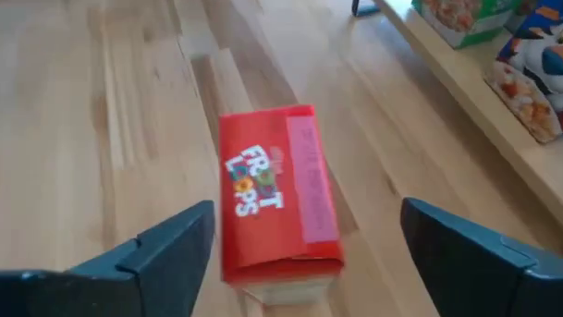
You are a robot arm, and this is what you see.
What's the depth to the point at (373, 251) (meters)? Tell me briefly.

The z-distance from the camera to the point at (373, 251) is 0.22 meters.

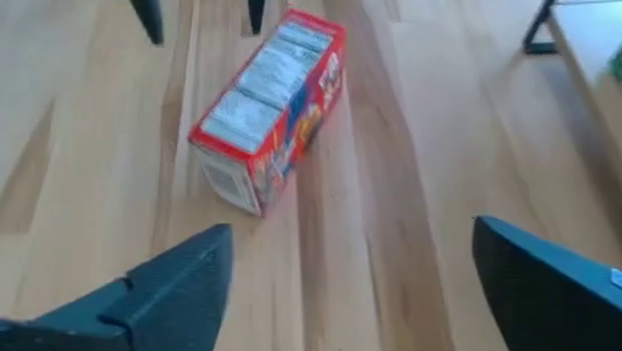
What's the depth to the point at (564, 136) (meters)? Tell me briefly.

The z-distance from the camera to the point at (564, 136) is 0.32 meters.

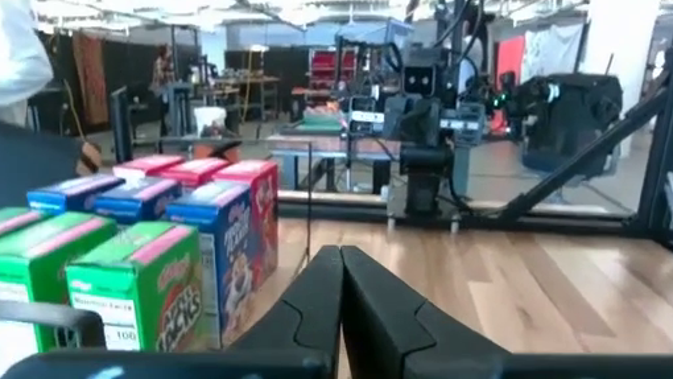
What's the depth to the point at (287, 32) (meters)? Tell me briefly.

The z-distance from the camera to the point at (287, 32) is 4.40 meters.

